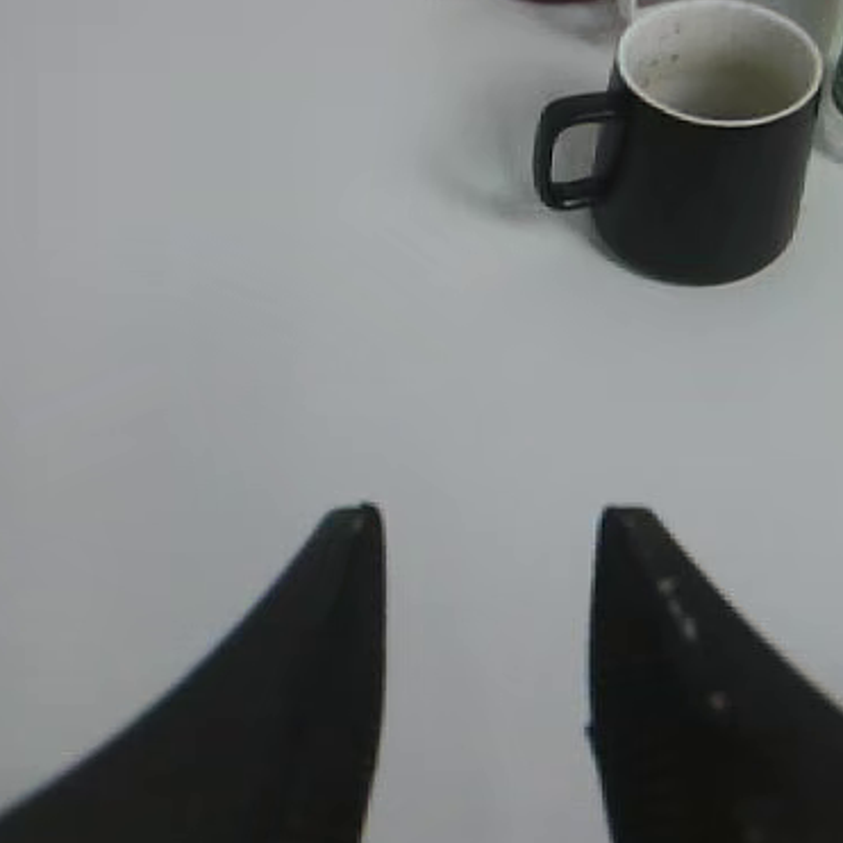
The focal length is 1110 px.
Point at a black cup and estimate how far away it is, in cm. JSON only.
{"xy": [712, 142], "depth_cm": 42.3}
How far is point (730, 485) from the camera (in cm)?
41.0
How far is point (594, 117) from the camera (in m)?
0.45
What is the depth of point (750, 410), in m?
0.43
